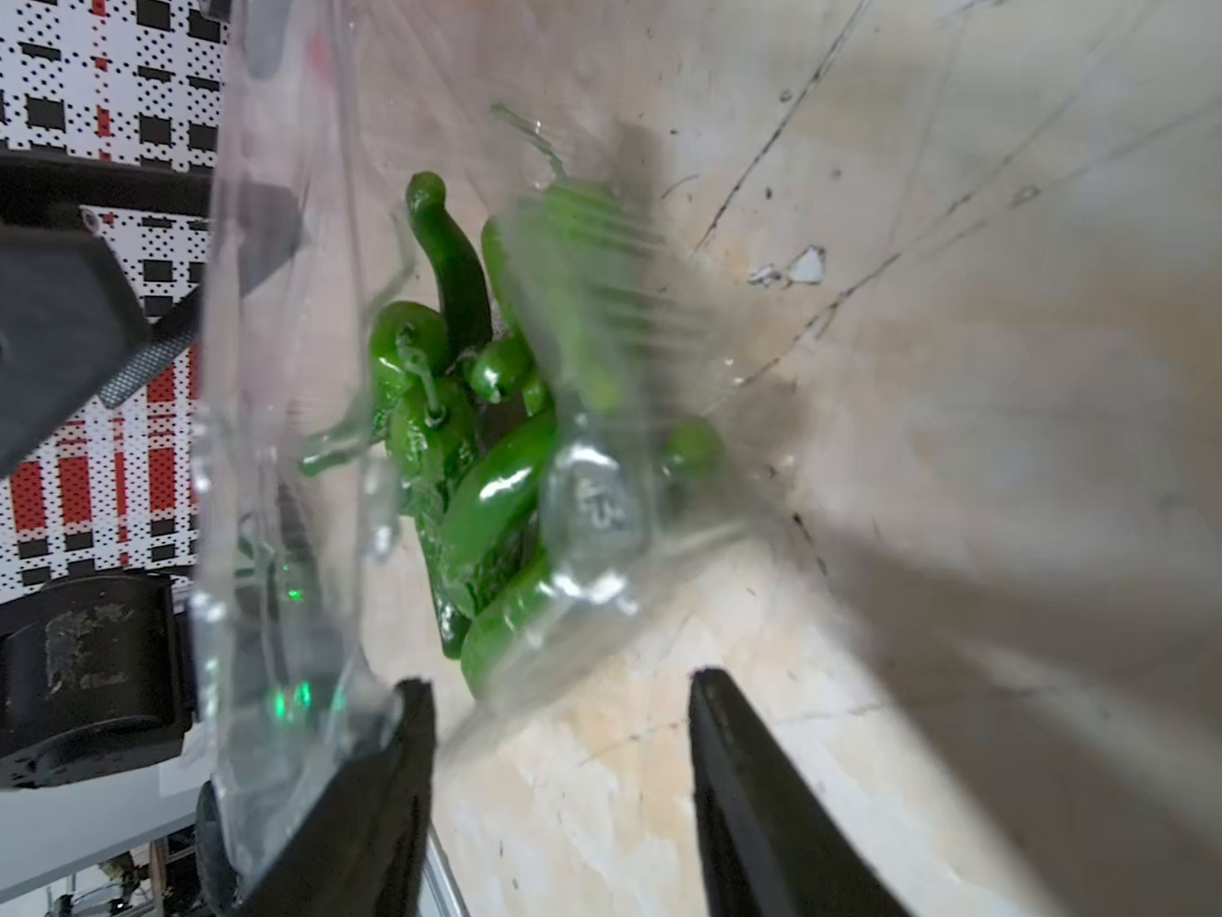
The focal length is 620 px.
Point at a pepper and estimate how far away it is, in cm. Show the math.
Position in the image: (489, 511)
Endpoints: (451, 600), (529, 419)
Apparent size = √((529 − 451)² + (600 − 419)²) = 197 px
True size ≈ 3.8 cm
Depth = focal length × true size / apparent size = 620 × 3.8 / 197 = 12.0 cm
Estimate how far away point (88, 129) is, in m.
0.47
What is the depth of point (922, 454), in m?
0.10
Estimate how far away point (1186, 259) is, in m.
0.07
